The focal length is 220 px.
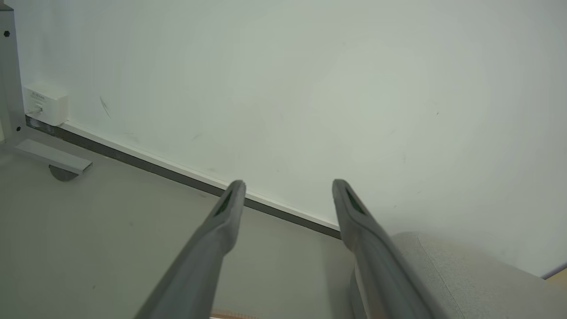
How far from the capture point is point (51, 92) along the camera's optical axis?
1.806ft

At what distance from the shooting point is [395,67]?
55.7 cm

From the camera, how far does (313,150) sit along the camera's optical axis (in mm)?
692

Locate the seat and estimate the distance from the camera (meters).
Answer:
(465, 274), 0.481 meters

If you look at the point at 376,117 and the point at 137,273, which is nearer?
the point at 137,273

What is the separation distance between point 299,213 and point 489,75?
0.71 meters

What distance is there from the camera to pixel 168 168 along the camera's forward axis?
708mm

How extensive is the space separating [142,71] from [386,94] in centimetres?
65.8

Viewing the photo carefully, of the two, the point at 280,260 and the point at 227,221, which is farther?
the point at 280,260

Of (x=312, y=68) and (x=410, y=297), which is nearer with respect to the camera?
(x=410, y=297)

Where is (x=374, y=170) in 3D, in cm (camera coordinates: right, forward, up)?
(31.0, 73.9, -0.7)

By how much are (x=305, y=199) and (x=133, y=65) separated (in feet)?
2.17

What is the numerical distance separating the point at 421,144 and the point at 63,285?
0.98 meters

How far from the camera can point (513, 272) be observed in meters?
0.56

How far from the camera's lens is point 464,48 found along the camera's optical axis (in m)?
0.53

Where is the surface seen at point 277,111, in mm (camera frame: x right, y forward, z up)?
(-19, 621, 165)

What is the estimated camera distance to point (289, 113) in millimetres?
624

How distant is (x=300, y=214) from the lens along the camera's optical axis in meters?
0.84
